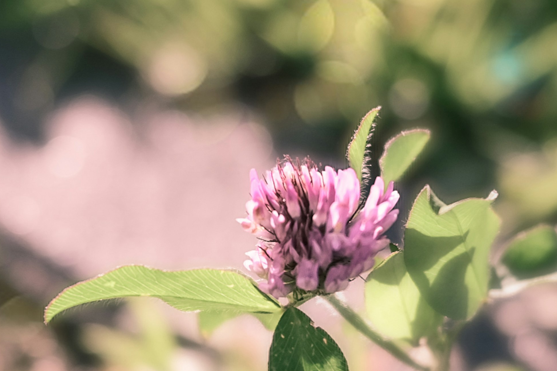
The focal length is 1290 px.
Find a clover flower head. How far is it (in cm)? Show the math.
Location: (315, 227)
Edge pixels: (246, 254), (397, 211)
Apparent size = sqrt((397 - 246)**2 + (254 - 211)**2) = 157 px
Real size ~ 2.3 cm
Distance = focal length * real size / apparent size = 1290 * 2.3 / 157 = 18.9 cm
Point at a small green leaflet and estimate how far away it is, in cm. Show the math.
Location: (170, 290)
Edge pixels: (63, 290), (273, 299)
Apparent size = sqrt((273 - 63)**2 + (299 - 290)**2) = 210 px
Real size ~ 3.1 cm
Distance = focal length * real size / apparent size = 1290 * 3.1 / 210 = 19.0 cm
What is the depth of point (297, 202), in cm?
19.1
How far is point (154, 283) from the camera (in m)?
0.192
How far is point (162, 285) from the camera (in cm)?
19.2
